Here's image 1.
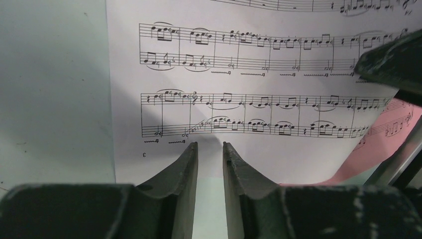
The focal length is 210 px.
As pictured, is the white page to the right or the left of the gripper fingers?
Right
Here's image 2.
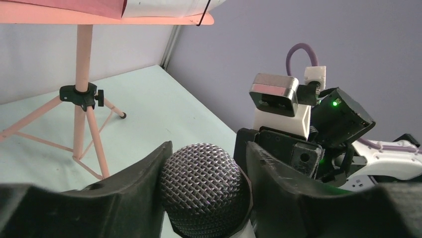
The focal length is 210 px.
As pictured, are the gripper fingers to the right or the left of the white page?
Right
